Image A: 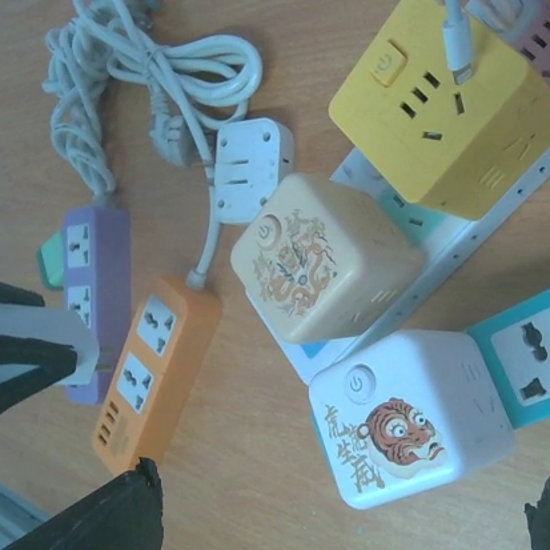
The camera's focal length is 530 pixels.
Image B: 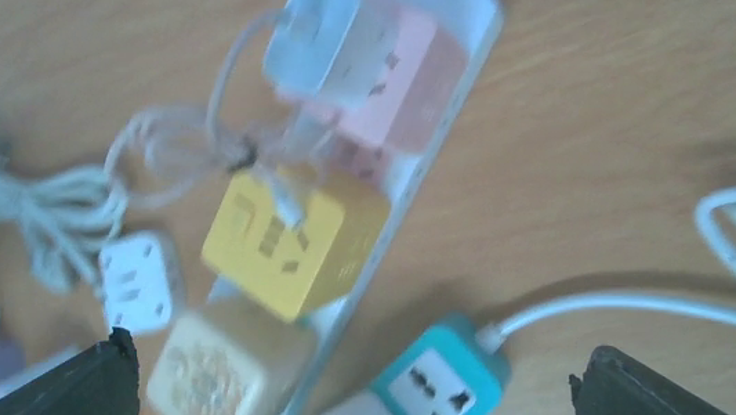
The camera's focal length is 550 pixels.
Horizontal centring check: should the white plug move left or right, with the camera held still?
right
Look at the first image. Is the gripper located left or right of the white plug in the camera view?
left
